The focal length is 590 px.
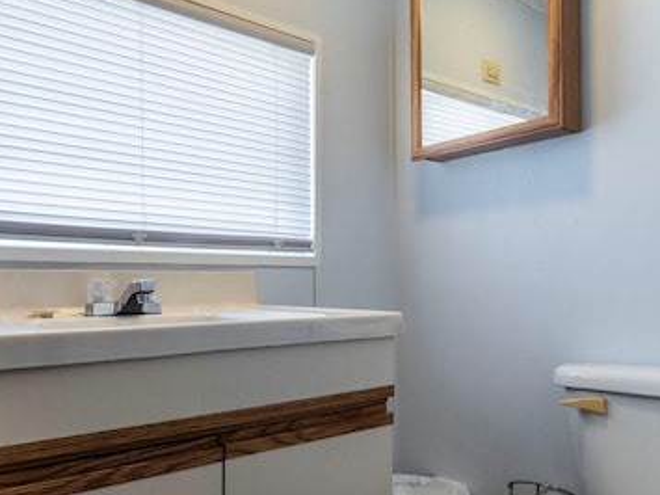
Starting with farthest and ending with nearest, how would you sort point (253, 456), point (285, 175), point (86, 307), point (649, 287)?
point (285, 175), point (649, 287), point (86, 307), point (253, 456)

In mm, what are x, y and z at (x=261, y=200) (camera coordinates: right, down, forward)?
(-208, -138, 1734)

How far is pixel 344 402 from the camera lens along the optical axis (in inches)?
47.4

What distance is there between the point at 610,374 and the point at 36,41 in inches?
57.4

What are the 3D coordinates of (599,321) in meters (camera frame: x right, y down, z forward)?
(0.66, 0.19, 1.55)

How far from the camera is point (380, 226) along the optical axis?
1996mm

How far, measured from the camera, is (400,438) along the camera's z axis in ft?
6.47

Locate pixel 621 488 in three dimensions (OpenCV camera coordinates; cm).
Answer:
(59, 50, 126)

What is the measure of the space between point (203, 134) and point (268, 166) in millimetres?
232

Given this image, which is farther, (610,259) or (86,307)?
(610,259)

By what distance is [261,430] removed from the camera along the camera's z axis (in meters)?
1.06

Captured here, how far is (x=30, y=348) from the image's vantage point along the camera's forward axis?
2.48ft

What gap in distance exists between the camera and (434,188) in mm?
1935

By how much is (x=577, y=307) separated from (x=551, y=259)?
0.47 feet

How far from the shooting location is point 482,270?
1.79 meters

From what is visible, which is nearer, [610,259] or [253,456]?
[253,456]

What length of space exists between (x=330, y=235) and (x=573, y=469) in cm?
92

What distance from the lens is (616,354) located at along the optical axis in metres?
1.52

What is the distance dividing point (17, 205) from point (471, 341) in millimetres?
1297

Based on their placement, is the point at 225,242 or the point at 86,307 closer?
the point at 86,307

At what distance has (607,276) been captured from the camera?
1554mm

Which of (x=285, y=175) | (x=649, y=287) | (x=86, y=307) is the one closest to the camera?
(x=86, y=307)

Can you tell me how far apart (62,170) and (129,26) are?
407 millimetres
